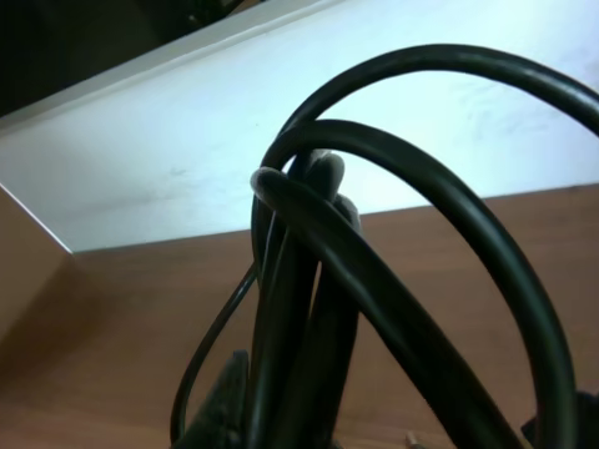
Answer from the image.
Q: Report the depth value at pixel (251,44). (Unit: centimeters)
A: Approximately 59.5cm.
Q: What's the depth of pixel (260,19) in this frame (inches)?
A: That's 22.8in.
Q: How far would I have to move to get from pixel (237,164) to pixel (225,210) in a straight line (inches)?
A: Looks like 5.2in.
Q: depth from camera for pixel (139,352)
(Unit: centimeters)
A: The camera is 71.4cm from pixel (139,352).
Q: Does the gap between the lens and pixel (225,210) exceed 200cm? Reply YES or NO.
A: NO
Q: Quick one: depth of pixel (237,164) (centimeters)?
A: I'd estimate 75.5cm.
